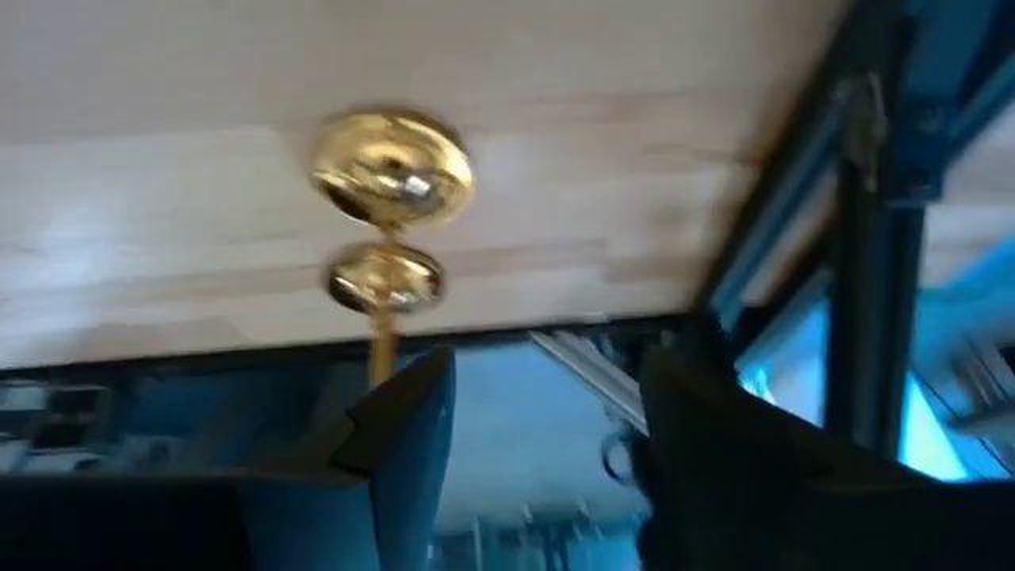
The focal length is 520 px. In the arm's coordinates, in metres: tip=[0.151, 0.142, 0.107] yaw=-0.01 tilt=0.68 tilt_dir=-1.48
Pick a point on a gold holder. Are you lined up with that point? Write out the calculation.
Gold holder: pixel (389, 167)
Going straight down, the gripper lands at: (510, 28)
Offset right in the picture ≈ -0.050 m
Offset up in the picture ≈ -0.057 m
Picture right, in the arm's axes = (cos(yaw), sin(yaw)) = (cos(-0.01), sin(-0.01)) = (1.000, -0.010)
Picture up, in the arm's axes = (-sin(yaw), cos(yaw)) = (0.010, 1.000)
Move = offset right * picture right + offset up * picture up = -0.050 * (1.000, -0.010) + (-0.057) * (0.010, 1.000) = (-0.051, -0.057) m
Goal = tip + move = (0.151, 0.142) + (-0.051, -0.057) = (0.100, 0.085) m
Length of the move = sqrt((-0.051)^2 + (-0.057)^2) = 0.076 m
Lined up (within 0.02 m)? 0.076 >= 0.02, so no
